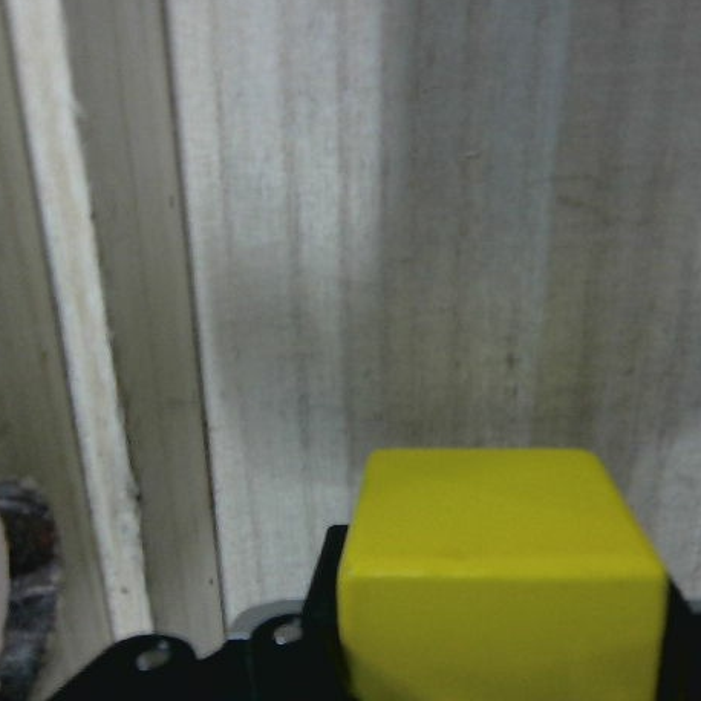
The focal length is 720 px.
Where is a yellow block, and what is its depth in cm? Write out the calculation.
Pixel: (502, 577)
Edges: (340, 575), (666, 575)
Size in the image = 666 - 340 = 326 px
Actual size ≈ 5.2 cm
Distance from the camera = focal length × actual size / size in the image = 720 × 5.2 / 326 = 11.5 cm
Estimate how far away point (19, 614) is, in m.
0.120
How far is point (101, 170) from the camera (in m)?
0.129
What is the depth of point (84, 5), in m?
0.122
